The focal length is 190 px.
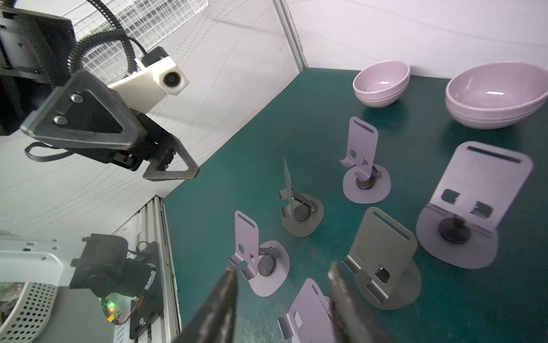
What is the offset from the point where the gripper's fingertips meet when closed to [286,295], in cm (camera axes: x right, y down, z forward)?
(0.9, 14.0, 21.0)

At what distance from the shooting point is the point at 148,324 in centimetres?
37.7

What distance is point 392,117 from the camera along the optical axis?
0.435 m

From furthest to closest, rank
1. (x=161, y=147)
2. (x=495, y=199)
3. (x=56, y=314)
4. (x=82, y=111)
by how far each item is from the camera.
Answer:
(x=56, y=314)
(x=161, y=147)
(x=495, y=199)
(x=82, y=111)

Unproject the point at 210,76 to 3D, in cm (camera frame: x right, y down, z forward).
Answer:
(-22.8, -27.4, 62.6)

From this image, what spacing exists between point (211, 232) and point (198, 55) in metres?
0.488

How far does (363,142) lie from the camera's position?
11.72 inches

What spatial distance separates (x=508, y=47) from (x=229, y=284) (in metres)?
0.555

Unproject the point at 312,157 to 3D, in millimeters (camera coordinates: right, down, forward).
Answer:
(77, -21, 464)

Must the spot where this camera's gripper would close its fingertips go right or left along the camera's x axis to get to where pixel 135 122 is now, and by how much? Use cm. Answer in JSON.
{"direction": "left", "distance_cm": 12.4}

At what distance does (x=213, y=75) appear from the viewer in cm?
62.9

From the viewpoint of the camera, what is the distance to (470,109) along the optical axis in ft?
0.969

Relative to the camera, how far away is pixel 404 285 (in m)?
0.252

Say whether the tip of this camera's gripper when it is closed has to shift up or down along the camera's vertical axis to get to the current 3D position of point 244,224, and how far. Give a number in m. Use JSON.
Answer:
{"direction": "down", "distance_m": 0.029}

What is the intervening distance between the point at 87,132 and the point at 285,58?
2.304 feet

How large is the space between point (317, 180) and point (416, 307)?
0.793 ft

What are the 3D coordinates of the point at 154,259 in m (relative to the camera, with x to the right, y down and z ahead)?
(-0.313, 0.213, 0.477)

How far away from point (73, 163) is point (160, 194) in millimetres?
236

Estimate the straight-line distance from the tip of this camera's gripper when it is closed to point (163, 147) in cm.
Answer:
24.4

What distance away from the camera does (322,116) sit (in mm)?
545

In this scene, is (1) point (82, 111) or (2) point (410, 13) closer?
(1) point (82, 111)

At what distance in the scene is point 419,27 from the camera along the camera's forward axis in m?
0.419

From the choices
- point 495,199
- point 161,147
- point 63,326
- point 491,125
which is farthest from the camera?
point 63,326

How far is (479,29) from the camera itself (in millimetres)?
352

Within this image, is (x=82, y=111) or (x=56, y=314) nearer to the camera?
(x=82, y=111)

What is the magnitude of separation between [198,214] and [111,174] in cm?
32.2

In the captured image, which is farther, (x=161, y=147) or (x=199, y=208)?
(x=199, y=208)
